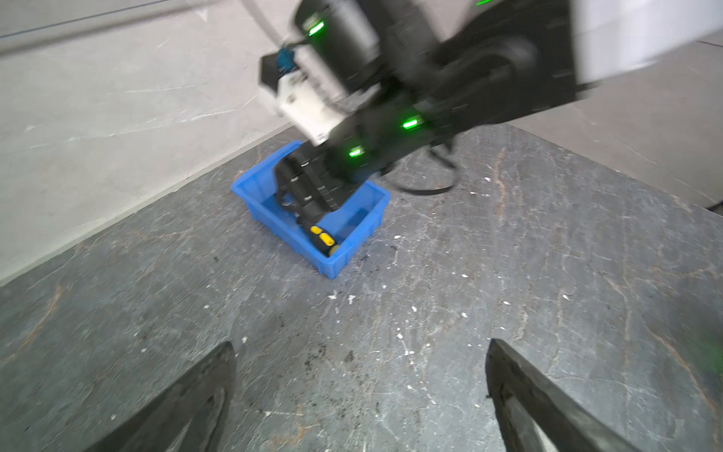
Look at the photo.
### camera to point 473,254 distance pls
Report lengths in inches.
14.7 in.

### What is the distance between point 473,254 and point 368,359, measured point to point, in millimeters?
204 mm.

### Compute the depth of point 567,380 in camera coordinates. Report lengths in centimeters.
27.8 cm.

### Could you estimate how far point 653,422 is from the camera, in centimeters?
25.5 cm.

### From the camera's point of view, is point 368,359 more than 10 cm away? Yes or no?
Yes.

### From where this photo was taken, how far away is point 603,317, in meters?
0.317 m.

